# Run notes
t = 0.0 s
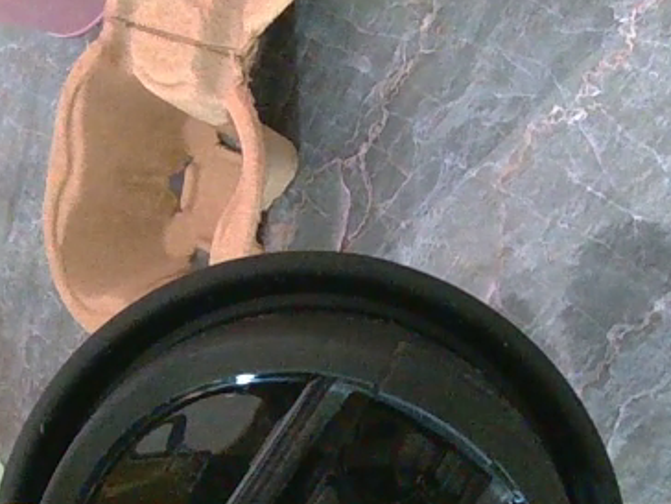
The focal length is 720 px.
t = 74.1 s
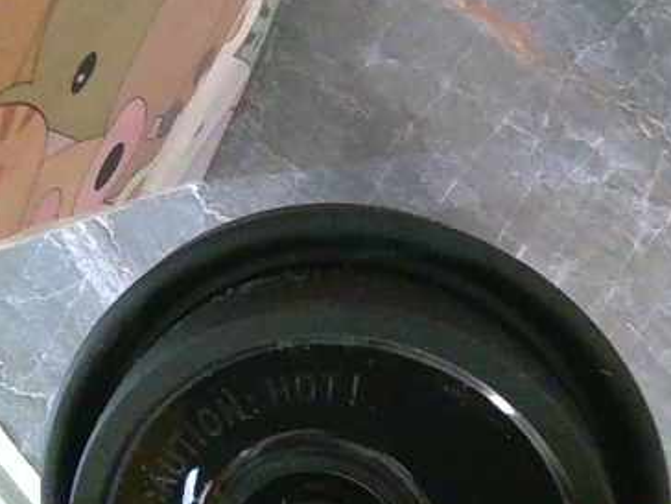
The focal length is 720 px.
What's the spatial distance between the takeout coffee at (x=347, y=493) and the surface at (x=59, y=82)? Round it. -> Somewhere around 6 cm.
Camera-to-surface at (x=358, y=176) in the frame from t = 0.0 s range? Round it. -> That's 24 cm.
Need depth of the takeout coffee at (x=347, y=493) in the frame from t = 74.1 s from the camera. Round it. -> Estimated at 9 cm.
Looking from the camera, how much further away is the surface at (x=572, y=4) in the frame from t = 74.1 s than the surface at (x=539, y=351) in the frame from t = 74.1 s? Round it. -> by 10 cm
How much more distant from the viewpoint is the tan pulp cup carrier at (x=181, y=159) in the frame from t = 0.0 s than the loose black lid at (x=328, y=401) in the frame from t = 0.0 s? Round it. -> Close to 19 cm.
